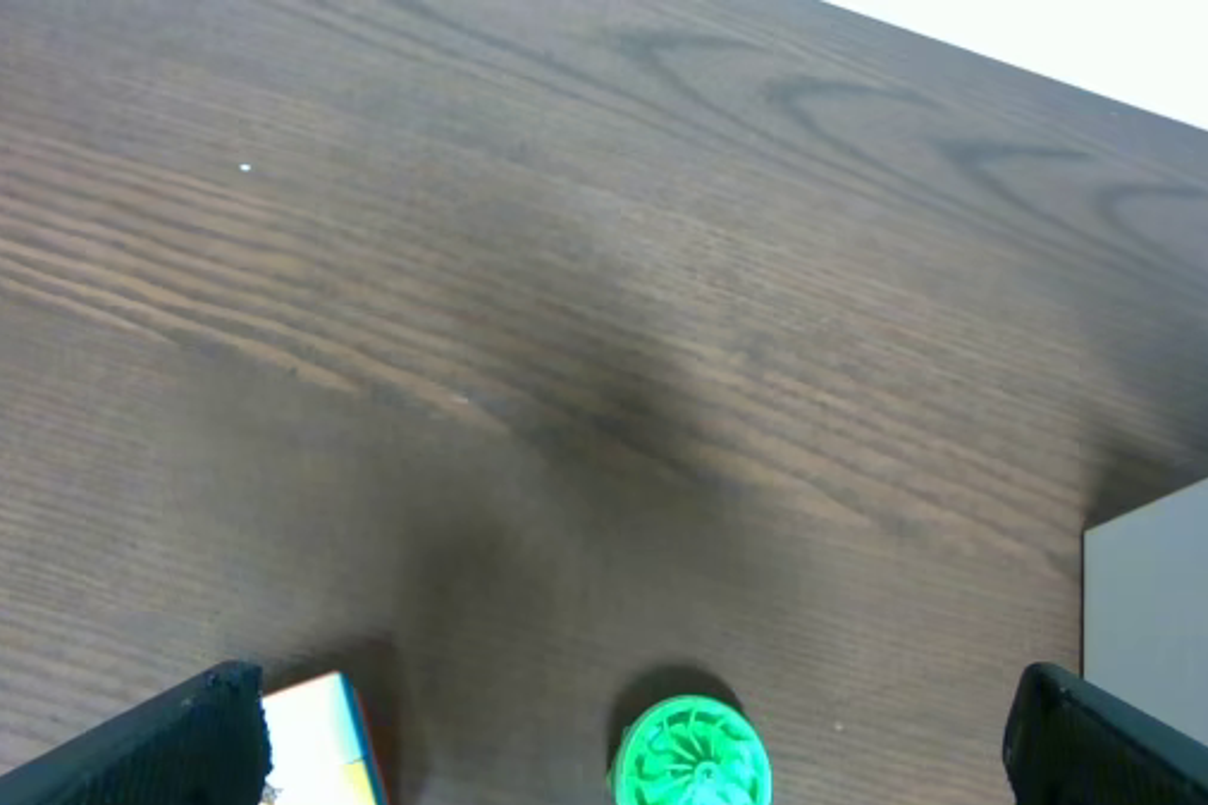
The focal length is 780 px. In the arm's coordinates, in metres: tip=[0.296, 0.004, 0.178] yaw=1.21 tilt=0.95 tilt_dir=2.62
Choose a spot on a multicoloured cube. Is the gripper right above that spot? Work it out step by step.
Multicoloured cube: pixel (325, 763)
Going straight down, the gripper lands at: (499, 783)
Offset right in the picture: about -0.051 m
Offset up in the picture: about 0.001 m
Picture right, in the arm's axes = (cos(yaw), sin(yaw)) = (cos(1.21), sin(1.21)) = (0.353, 0.936)
Picture up, in the arm's axes = (-sin(yaw), cos(yaw)) = (-0.936, 0.353)
Move = offset right * picture right + offset up * picture up = -0.051 * (0.353, 0.936) + 0.001 * (-0.936, 0.353) = (-0.019, -0.047) m
Goal = tip + move = (0.296, 0.004) + (-0.019, -0.047) = (0.277, -0.043) m
Length of the move = sqrt((-0.019)^2 + (-0.047)^2) = 0.051 m
Lined up (within 0.02 m)? 0.051 >= 0.02, so no
